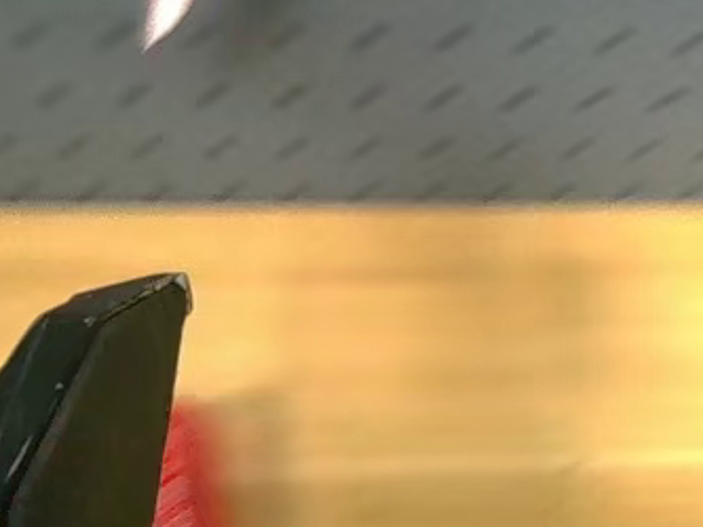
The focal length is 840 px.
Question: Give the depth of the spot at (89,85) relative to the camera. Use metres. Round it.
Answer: It's about 0.25 m away.

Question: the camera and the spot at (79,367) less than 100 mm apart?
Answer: Yes.

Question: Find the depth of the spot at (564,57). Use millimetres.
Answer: 241 mm or so.

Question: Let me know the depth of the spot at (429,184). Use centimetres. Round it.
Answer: That's 28 cm.

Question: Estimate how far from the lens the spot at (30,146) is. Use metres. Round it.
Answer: 0.27 m.

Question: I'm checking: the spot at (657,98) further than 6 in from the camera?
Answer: Yes.

